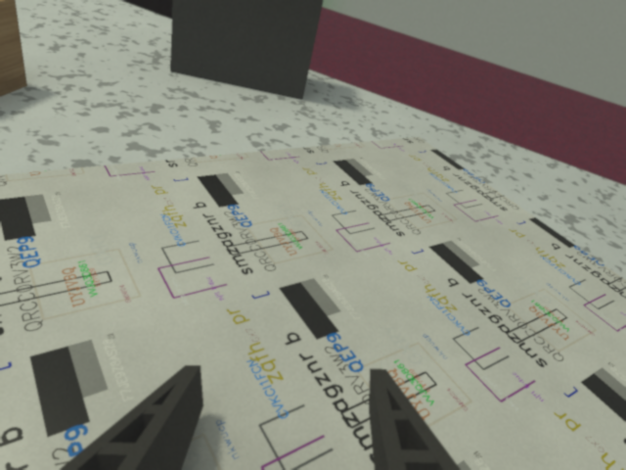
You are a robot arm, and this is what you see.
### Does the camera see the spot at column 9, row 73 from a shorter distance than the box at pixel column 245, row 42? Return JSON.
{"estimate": true}

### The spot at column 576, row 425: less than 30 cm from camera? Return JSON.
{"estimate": true}

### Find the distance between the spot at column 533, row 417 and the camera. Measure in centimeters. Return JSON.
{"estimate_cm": 13.3}

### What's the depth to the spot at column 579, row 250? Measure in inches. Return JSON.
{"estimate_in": 8.5}

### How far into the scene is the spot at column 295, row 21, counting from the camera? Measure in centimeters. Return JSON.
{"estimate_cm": 26.6}

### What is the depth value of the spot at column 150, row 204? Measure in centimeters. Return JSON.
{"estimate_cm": 17.5}

